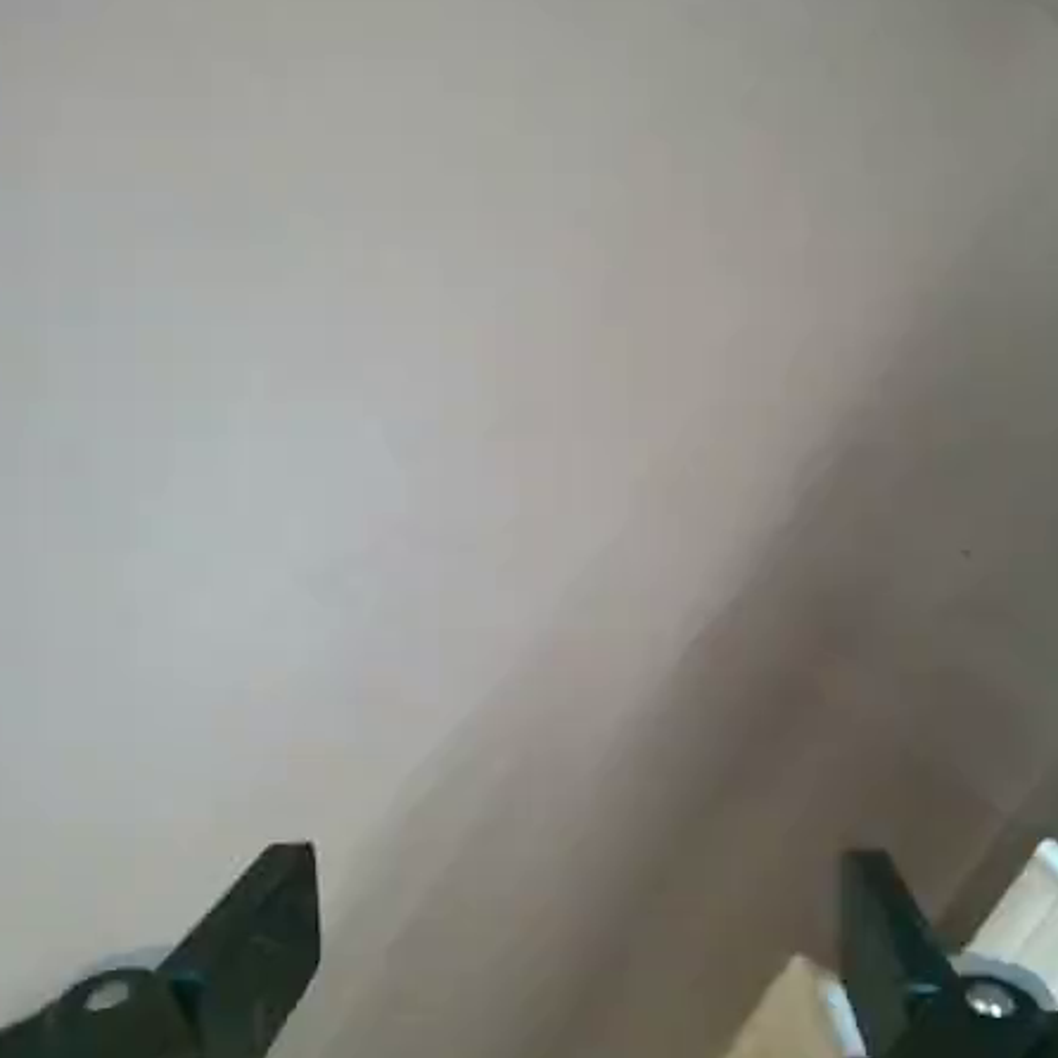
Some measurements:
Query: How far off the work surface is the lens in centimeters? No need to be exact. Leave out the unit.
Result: 53
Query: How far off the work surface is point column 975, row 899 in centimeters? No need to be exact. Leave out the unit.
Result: 0
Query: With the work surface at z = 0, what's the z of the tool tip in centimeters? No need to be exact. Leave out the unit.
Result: 39
